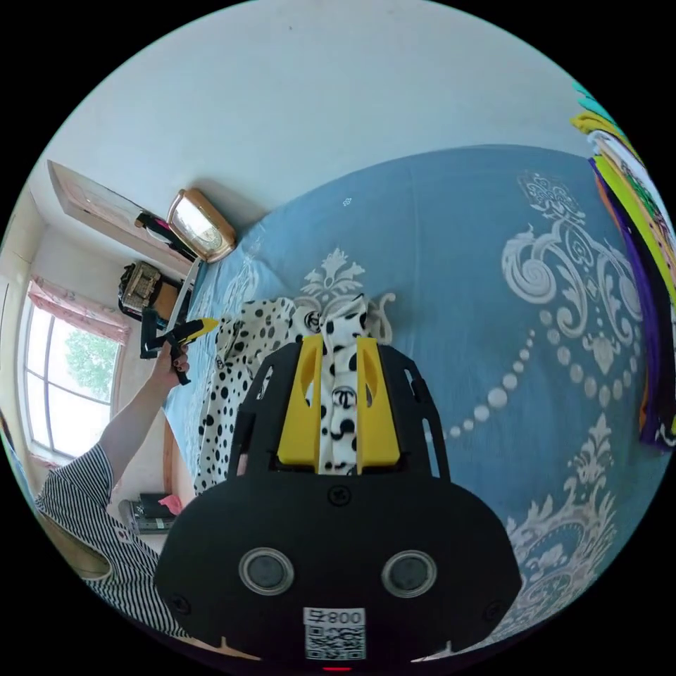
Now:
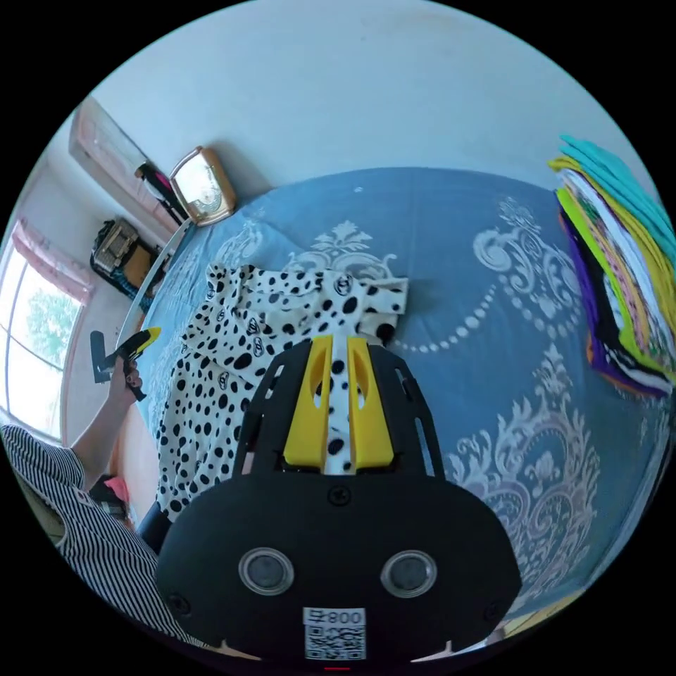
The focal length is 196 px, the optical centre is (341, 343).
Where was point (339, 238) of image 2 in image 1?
[329, 275]
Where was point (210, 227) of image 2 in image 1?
[218, 264]
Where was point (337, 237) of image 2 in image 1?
[327, 274]
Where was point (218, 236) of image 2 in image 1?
[225, 275]
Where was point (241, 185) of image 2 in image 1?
[236, 217]
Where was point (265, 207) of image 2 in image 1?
[260, 238]
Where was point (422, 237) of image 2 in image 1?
[428, 261]
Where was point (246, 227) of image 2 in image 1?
[245, 265]
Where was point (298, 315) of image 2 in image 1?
hidden
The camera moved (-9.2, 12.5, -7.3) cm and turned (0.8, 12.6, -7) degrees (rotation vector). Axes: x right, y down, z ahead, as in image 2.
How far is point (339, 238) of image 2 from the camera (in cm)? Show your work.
In image 1: (329, 275)
Lens distortion: too large to triangulate
Estimated depth ≈ 47.0 cm
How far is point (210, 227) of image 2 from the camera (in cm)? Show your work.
In image 1: (218, 264)
Lens distortion: too large to triangulate
Estimated depth ≈ 89.7 cm
